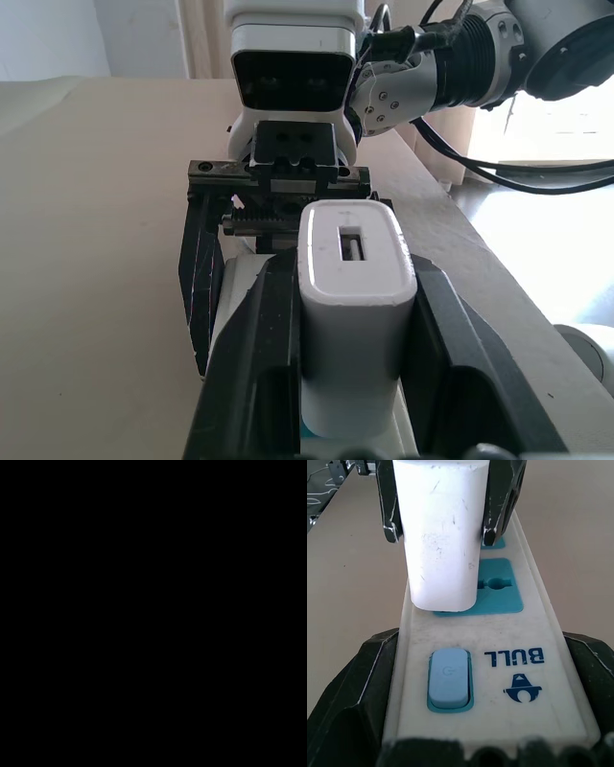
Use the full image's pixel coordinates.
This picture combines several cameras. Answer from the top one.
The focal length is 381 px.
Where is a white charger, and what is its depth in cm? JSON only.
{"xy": [356, 279], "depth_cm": 7.1}
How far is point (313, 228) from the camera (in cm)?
8.6
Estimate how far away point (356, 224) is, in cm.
8.6
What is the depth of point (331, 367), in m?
0.078
